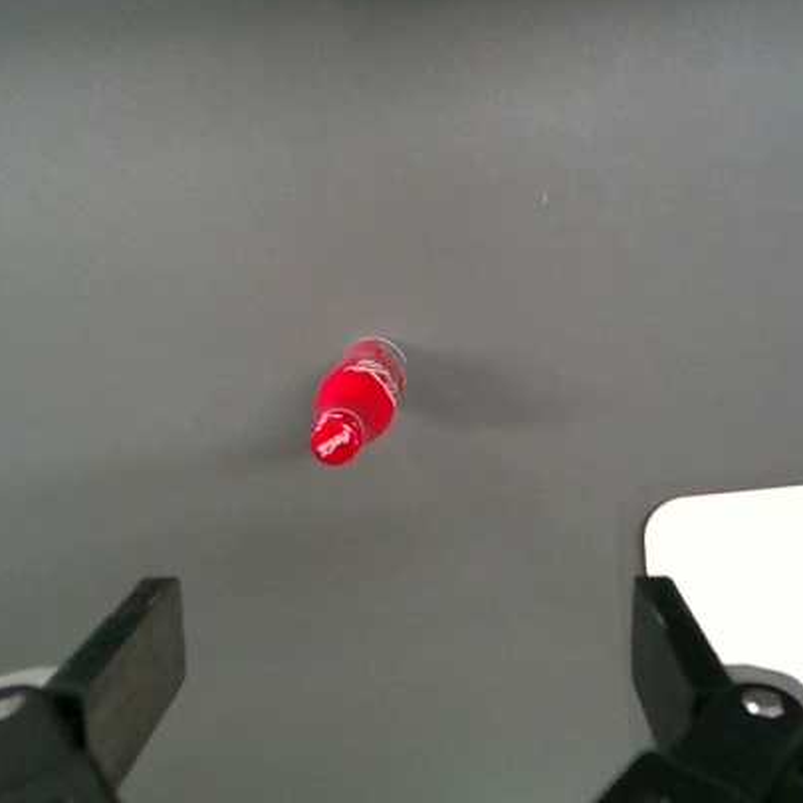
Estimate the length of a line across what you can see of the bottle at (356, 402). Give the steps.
Physical size ≈ 5.0 cm
Endpoints: (326, 379), (387, 426)
Apparent size = sqrt((387 - 326)^2 + (426 - 379)^2) = 77 px
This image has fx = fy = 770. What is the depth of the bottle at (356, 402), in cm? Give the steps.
Distance from the camera = focal length * physical size / apparent size = 770 * 5.0 / 77 = 50.0 cm
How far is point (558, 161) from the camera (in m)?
0.57
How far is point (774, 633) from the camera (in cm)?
62.9
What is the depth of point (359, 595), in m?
0.62
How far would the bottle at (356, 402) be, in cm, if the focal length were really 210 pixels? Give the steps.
Distance from the camera = focal length * physical size / apparent size = 210 * 5.0 / 77 = 13.6 cm
